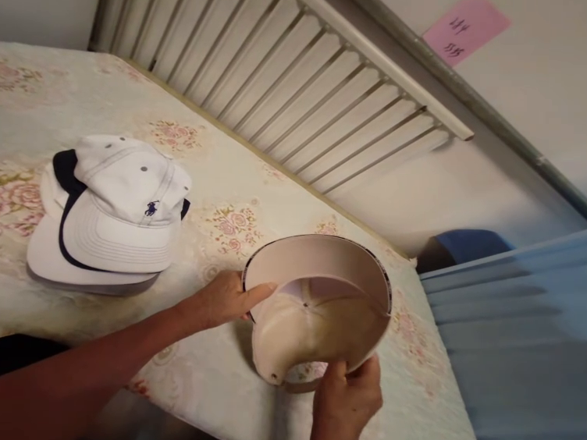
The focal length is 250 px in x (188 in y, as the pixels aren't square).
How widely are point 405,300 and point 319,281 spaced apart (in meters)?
0.613

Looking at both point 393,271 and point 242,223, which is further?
point 393,271

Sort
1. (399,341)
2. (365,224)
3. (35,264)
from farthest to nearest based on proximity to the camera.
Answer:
(365,224) > (399,341) > (35,264)

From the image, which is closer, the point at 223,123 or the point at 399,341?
the point at 399,341

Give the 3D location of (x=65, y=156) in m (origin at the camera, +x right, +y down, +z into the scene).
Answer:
(-0.309, -0.115, 0.290)

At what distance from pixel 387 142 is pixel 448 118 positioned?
0.167 meters

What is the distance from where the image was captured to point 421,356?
720mm

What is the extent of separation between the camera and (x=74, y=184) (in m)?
0.285

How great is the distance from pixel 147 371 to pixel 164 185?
0.301 metres

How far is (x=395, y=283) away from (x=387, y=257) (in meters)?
0.161

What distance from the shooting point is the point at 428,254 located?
1.252 metres

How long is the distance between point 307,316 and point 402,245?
97.9cm

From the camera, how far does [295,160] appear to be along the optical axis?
0.985 metres

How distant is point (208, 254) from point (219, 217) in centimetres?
13.0

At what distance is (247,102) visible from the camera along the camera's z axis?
863 mm

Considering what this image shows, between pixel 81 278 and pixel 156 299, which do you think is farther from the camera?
pixel 156 299

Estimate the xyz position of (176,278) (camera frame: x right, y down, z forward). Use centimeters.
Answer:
(-18.5, 12.3, 37.0)

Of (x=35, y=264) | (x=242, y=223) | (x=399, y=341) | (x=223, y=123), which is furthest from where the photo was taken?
(x=223, y=123)

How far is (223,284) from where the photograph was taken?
0.900 feet

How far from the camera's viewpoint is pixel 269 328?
40.8 centimetres

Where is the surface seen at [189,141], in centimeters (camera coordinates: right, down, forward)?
(-28.9, -29.0, 65.7)

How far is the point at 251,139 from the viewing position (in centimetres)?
96.0

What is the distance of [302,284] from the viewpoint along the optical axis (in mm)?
421
